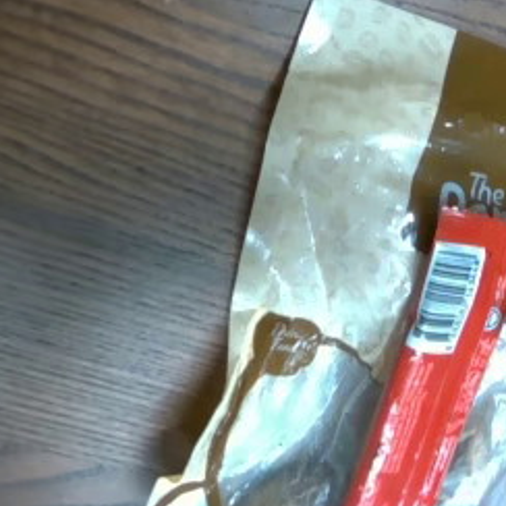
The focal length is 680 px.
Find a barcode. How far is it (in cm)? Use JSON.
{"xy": [459, 258], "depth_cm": 19.0}
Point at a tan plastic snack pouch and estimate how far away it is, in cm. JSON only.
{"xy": [426, 121], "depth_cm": 19.9}
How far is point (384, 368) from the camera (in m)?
0.215
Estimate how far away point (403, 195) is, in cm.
19.9
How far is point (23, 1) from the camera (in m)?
0.189
